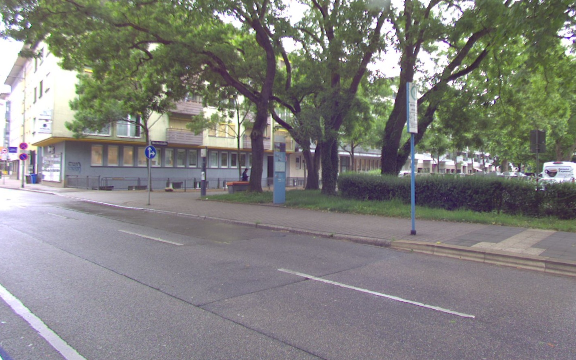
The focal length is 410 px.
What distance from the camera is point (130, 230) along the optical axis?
1109cm

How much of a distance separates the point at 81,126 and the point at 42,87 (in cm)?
1222

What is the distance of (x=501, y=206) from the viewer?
1320 cm

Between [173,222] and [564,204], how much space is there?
12.0m

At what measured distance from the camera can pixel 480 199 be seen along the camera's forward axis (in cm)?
1315

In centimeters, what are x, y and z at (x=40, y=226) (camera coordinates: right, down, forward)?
(-661, 119, 1161)

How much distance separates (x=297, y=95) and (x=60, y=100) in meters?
20.2

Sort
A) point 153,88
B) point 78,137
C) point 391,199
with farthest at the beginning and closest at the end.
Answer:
1. point 78,137
2. point 153,88
3. point 391,199

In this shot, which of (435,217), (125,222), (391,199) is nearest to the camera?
(435,217)

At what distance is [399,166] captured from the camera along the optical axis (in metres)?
21.4

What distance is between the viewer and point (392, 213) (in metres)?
12.7

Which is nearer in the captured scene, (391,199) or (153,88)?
(391,199)

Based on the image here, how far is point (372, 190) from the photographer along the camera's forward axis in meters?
16.3

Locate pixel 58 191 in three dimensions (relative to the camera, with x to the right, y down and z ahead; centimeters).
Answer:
(-1596, 76, 2993)

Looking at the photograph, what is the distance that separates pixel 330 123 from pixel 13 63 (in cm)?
5569

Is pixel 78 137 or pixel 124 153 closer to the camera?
pixel 78 137

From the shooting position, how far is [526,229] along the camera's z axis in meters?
9.23

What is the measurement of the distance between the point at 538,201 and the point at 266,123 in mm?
12736

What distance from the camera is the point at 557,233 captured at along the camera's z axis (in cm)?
863

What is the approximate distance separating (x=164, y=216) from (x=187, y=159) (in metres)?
27.2

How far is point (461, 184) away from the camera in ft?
44.8

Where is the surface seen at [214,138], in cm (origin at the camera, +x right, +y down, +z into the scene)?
(-745, -417, 4237)

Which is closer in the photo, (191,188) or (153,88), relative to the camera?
(153,88)
